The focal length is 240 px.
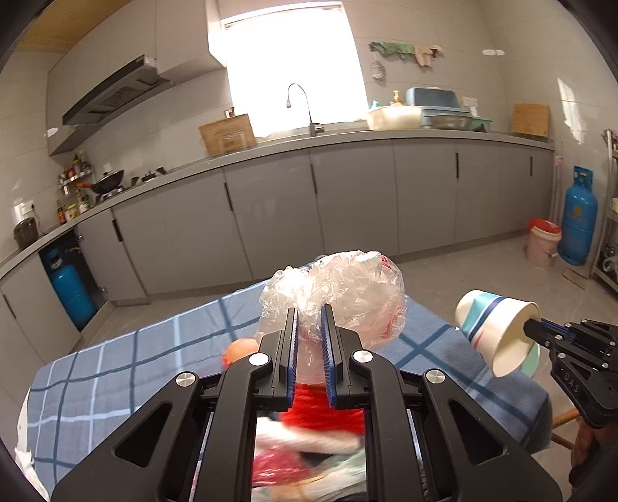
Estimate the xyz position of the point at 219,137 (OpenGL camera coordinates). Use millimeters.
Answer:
(-576, 768, -1378)

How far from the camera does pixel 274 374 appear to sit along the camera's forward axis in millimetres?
72

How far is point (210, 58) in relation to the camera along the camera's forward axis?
1019mm

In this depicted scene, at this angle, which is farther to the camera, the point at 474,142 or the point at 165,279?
the point at 165,279

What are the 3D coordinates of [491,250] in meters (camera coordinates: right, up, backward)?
(1.274, 0.023, -1.273)

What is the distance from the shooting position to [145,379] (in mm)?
287

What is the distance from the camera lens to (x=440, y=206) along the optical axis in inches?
47.07

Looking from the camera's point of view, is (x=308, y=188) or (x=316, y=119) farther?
(x=316, y=119)

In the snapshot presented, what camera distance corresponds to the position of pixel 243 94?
1.366 metres

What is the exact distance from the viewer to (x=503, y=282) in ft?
3.240

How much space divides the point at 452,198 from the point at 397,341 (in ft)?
3.979

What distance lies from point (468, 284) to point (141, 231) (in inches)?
74.15

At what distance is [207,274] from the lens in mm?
1323

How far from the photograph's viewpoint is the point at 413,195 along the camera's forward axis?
116.8cm

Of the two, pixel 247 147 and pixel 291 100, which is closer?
pixel 291 100

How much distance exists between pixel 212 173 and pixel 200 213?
0.227 meters

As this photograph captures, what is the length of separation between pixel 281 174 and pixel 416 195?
0.719 m
